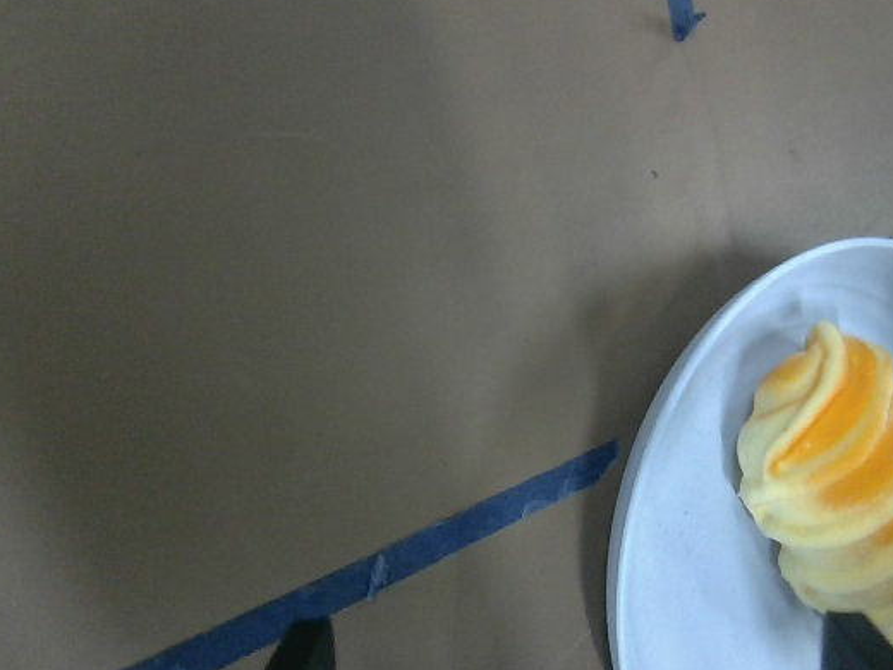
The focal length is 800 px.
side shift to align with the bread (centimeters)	right: 8.3
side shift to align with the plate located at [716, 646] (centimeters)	right: 5.4
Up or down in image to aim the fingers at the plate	down
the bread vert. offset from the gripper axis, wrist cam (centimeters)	up: 1.2
